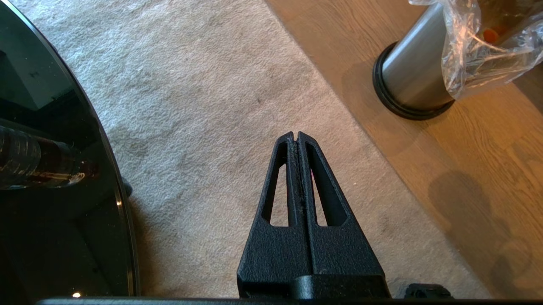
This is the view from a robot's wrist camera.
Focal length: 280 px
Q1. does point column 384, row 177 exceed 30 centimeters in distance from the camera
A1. Yes

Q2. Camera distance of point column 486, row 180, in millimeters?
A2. 710 millimeters

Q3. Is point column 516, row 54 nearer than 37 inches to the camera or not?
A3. Yes

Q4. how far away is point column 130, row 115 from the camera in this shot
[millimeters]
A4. 728 millimeters

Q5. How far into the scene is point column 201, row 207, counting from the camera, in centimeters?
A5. 68.3 centimeters

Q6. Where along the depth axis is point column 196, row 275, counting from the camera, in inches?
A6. 25.7 inches

